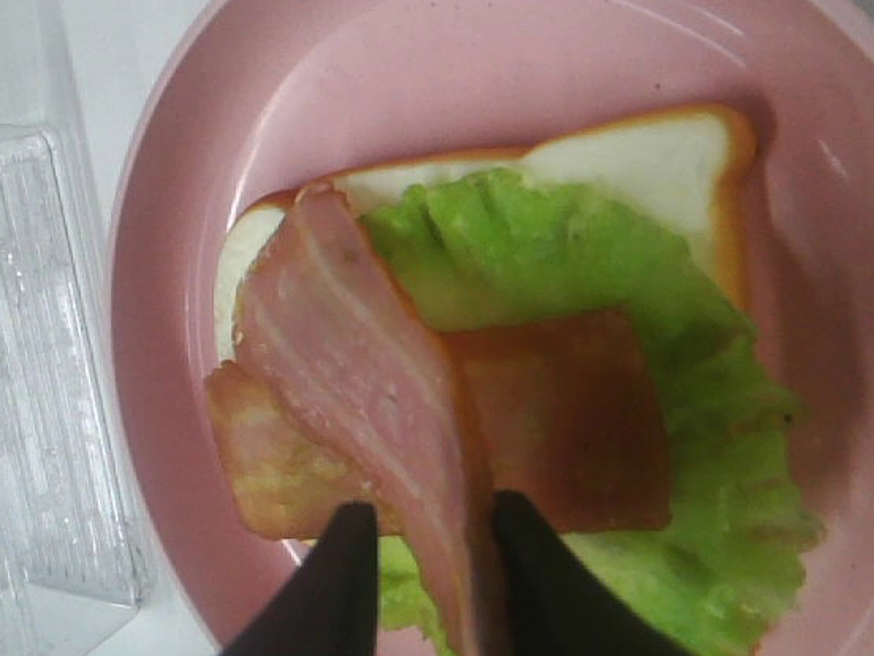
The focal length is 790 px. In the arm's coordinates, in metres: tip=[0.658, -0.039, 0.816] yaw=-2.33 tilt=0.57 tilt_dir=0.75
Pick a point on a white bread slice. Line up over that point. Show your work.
White bread slice: at (630, 157)
Spot straight below the gripper: (521, 459)
Error right in the picture ≈ 0.010 m
Error up in the picture ≈ 0.056 m
Picture right, in the arm's axes = (cos(yaw), sin(yaw)) = (cos(-2.33), sin(-2.33)) = (-0.688, -0.725)
Picture up, in the arm's axes = (-sin(yaw), cos(yaw)) = (0.725, -0.688)
Move = error right × picture right + error up × picture up = 0.010 × (-0.688, -0.725) + 0.056 × (0.725, -0.688) = (0.034, -0.046) m
New position = tip + move = (0.658, -0.039) + (0.034, -0.046) = (0.692, -0.085) m
Distance to move = √(0.034² + (-0.046)²) = 0.057 m
Already lined up (within 0.02 m)? 0.057 ≥ 0.02, so no
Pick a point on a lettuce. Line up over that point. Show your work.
Lettuce: at (575, 268)
Spot straight below the gripper: (521, 459)
Error right in the picture ≈ 0.004 m
Error up in the picture ≈ 0.037 m
Picture right, in the arm's axes = (cos(yaw), sin(yaw)) = (cos(-2.33), sin(-2.33)) = (-0.688, -0.725)
Picture up, in the arm's axes = (-sin(yaw), cos(yaw)) = (0.725, -0.688)
Move = error right × picture right + error up × picture up = 0.004 × (-0.688, -0.725) + 0.037 × (0.725, -0.688) = (0.024, -0.028) m
New position = tip + move = (0.658, -0.039) + (0.024, -0.028) = (0.682, -0.067) m
Distance to move = √(0.024² + (-0.028)²) = 0.037 m
Already lined up (within 0.02 m)? 0.037 ≥ 0.02, so no
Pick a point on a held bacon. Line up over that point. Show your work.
Held bacon: at (371, 381)
Spot straight below the gripper: (521, 459)
Error right in the picture ≈ -0.015 m
Error up in the picture ≈ 0.023 m
Picture right, in the arm's axes = (cos(yaw), sin(yaw)) = (cos(-2.33), sin(-2.33)) = (-0.688, -0.725)
Picture up, in the arm's axes = (-sin(yaw), cos(yaw)) = (0.725, -0.688)
Move = error right × picture right + error up × picture up = -0.015 × (-0.688, -0.725) + 0.023 × (0.725, -0.688) = (0.027, -0.005) m
New position = tip + move = (0.658, -0.039) + (0.027, -0.005) = (0.685, -0.044) m
Distance to move = √(0.027² + (-0.005)²) = 0.027 m
Already lined up (within 0.02 m)? 0.027 ≥ 0.02, so no
